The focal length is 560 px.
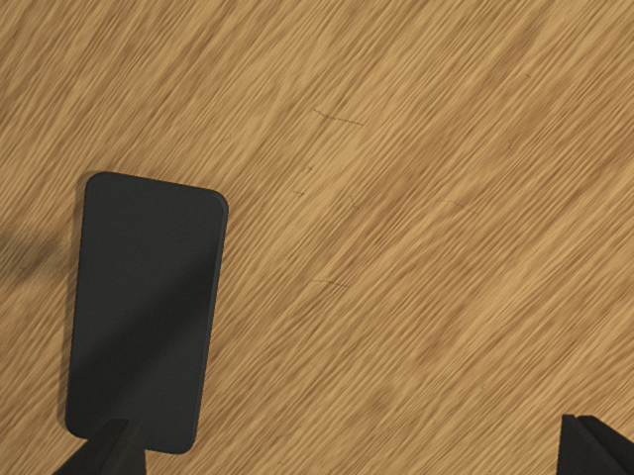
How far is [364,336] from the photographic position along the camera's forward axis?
289mm

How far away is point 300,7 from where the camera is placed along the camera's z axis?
257 mm

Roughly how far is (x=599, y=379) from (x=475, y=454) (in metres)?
0.076

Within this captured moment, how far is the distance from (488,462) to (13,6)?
1.082 ft

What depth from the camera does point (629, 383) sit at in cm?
29.0

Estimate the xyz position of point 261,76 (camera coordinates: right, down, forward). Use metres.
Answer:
(-0.026, -0.076, 0.264)

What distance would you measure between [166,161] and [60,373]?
0.129m

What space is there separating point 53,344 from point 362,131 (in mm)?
194

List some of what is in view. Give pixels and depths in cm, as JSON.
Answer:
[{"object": "phone", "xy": [145, 307], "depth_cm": 28.0}]

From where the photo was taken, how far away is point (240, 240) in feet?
0.919

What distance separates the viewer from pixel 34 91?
0.878 ft

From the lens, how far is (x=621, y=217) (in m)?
0.273

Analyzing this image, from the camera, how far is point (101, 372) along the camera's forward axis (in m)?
0.288

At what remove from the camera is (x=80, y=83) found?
0.266m

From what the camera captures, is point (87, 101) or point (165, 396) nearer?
point (87, 101)

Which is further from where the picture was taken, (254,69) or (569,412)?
(569,412)

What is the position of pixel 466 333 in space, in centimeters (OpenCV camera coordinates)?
(7.6, 5.0, 28.7)
